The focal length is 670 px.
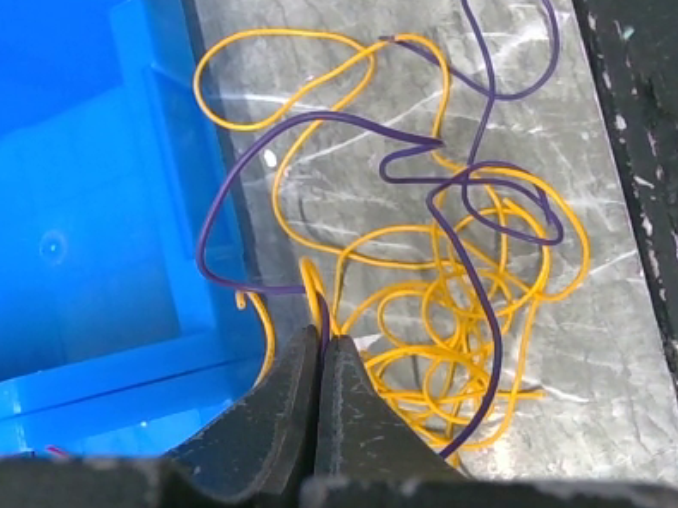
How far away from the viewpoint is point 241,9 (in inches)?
11.82

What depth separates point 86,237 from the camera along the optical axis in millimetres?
327

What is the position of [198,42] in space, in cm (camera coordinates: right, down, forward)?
(-6.3, -9.5, 30.6)

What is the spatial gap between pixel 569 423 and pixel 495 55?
0.14 m

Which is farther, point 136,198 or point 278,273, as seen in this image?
point 136,198

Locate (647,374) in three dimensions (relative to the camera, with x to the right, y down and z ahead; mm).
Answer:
(110, 43, 236)

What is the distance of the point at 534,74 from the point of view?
0.25 metres

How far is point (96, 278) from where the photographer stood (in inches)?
12.77

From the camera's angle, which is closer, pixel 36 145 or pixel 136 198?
pixel 136 198

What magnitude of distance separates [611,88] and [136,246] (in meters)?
0.21

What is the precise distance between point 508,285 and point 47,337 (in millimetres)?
227

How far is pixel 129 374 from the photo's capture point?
0.22 m

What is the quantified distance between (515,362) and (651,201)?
0.250ft

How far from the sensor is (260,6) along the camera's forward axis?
29.7cm

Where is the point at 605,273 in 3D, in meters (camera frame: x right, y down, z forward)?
(0.097, 0.007, 0.242)

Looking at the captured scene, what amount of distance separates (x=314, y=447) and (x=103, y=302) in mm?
256

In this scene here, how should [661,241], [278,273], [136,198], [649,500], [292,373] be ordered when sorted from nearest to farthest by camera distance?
1. [649,500]
2. [292,373]
3. [661,241]
4. [278,273]
5. [136,198]

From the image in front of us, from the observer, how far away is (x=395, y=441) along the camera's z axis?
0.283ft

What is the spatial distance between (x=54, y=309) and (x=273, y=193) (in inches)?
5.22

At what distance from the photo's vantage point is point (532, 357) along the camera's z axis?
25.1cm

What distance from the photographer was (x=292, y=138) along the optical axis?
290 millimetres

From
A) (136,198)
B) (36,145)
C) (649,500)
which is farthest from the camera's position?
(36,145)

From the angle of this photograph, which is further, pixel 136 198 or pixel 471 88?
pixel 136 198
